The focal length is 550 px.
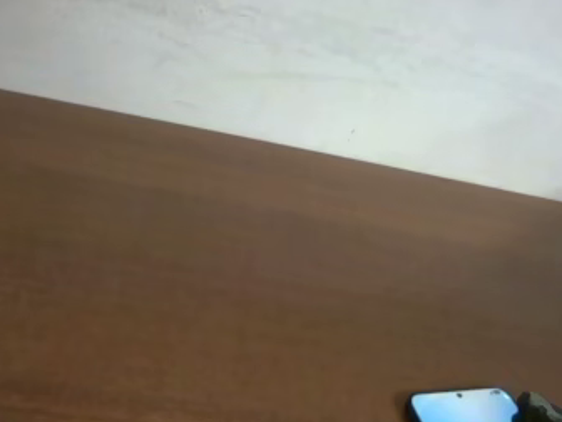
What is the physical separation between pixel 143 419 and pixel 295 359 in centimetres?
10.6

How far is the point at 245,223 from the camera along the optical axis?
46.8 centimetres

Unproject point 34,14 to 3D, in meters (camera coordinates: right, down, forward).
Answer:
(-0.254, -0.201, 0.557)

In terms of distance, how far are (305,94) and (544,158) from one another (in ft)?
0.958

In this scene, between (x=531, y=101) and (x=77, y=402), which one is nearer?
(x=77, y=402)

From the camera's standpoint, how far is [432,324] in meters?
0.409

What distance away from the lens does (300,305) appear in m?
0.391

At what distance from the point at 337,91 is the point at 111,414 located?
0.428 metres

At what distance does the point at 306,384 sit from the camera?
0.329 meters

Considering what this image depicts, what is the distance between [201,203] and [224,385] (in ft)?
0.669

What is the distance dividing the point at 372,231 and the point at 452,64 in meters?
0.217

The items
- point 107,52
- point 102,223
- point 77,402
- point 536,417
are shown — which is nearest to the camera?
point 536,417

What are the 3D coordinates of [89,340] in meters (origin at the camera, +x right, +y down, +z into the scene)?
(-0.115, 0.078, 0.317)

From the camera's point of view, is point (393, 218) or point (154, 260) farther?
point (393, 218)

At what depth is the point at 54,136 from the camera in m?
0.526

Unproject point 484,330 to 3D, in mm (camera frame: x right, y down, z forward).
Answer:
(155, 92, 416)

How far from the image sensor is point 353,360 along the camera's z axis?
356mm

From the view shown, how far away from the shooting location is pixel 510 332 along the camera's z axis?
42.1cm

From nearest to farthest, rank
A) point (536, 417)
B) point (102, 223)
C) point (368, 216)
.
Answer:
point (536, 417), point (102, 223), point (368, 216)

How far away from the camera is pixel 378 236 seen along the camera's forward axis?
502mm

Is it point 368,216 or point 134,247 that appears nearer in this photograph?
point 134,247

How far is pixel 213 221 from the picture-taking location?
459 millimetres

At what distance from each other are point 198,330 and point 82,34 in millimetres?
375
